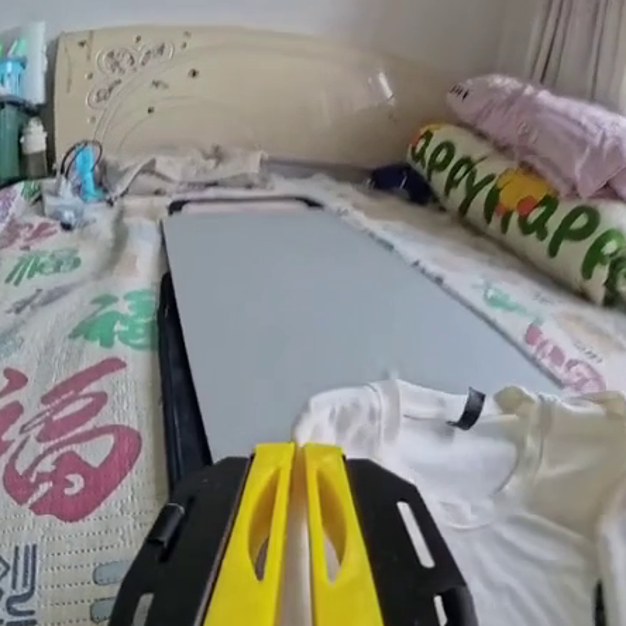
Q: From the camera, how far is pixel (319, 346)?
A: 74cm
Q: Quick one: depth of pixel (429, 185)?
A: 243cm
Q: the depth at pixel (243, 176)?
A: 212cm
